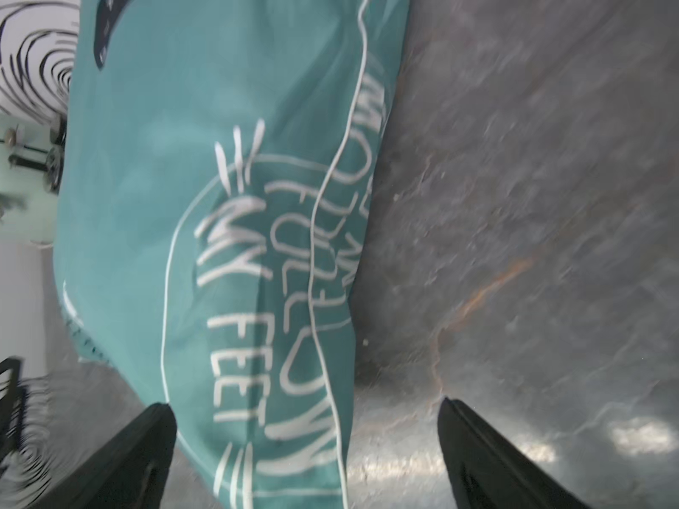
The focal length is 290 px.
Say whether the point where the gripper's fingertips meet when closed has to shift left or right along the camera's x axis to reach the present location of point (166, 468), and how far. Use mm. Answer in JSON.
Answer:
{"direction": "left", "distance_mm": 44}

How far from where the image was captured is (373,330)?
23.9cm

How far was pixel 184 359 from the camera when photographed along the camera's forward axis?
14.0cm

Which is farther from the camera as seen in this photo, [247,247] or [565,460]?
[565,460]

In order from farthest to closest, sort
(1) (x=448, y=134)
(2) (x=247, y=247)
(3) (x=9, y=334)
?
(3) (x=9, y=334)
(1) (x=448, y=134)
(2) (x=247, y=247)

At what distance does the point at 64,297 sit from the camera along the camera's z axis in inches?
7.94

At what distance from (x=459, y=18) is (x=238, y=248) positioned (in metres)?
0.236

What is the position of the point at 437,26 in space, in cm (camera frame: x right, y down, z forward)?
(7.6, -16.9, 23.6)

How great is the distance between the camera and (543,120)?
0.201 metres

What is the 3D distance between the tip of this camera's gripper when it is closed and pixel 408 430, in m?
0.158

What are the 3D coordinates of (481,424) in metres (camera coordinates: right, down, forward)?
(0.039, 0.045, 0.086)

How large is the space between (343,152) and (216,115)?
81 millimetres

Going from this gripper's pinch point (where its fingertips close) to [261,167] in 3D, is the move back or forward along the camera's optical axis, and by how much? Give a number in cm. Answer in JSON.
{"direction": "forward", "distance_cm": 4.7}

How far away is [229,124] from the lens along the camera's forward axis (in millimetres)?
138

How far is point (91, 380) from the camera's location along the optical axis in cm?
46.3

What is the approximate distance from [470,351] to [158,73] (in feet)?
0.855

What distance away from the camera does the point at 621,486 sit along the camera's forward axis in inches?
6.80

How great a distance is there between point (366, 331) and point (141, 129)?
208 millimetres

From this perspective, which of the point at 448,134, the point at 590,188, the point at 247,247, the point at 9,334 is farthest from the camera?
the point at 9,334

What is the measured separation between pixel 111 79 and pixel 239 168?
0.459 feet

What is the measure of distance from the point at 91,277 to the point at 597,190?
326 millimetres

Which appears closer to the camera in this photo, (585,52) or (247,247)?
(247,247)

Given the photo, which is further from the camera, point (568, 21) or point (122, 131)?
point (568, 21)

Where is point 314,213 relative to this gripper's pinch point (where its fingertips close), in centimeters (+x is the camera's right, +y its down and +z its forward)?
(-0.5, -7.3, 7.5)

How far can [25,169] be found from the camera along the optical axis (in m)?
0.359

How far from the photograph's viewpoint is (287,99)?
14.4cm

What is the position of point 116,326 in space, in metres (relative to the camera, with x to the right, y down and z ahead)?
(-0.141, 0.043, 0.165)
